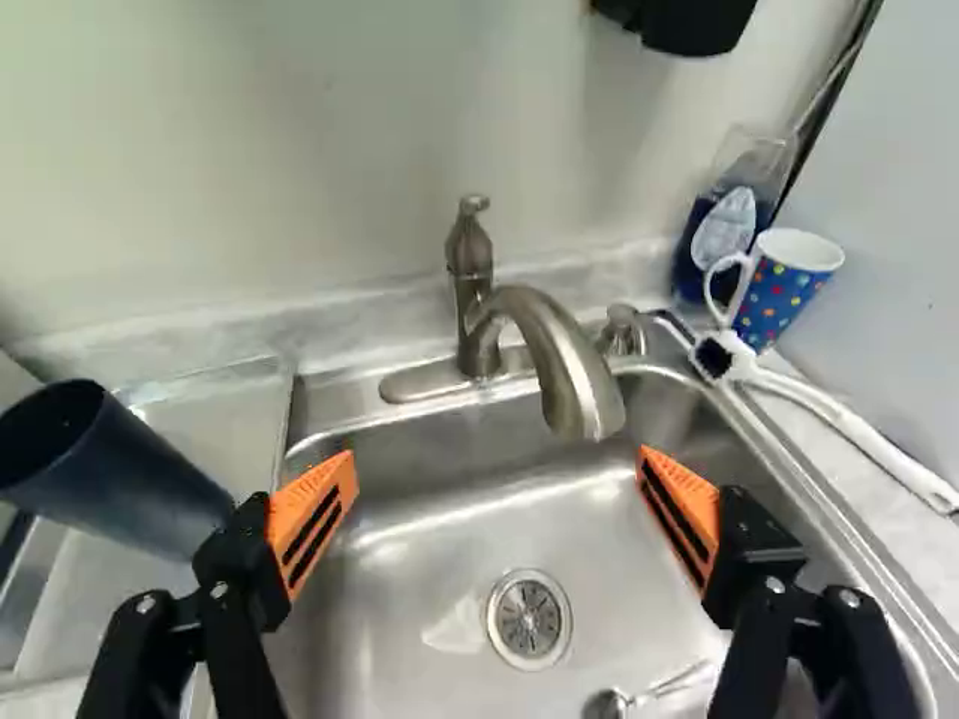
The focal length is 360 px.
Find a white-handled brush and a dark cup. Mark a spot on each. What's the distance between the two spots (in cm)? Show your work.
White-handled brush: pixel (721, 355), depth ≈ 43.3 cm
Dark cup: pixel (84, 465), depth ≈ 21.9 cm
Offset in the image plane ≈ 53.9 cm
Depth offset = 43.3 − 21.9 = 21.4 cm
Total distance = √(offset in the image plane² + depth offset²) = √(53.9² + 21.4²) = 58.0 cm
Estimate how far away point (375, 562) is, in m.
0.514
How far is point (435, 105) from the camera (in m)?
0.348
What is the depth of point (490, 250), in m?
0.351
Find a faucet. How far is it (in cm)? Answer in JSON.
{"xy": [577, 385], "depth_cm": 21.7}
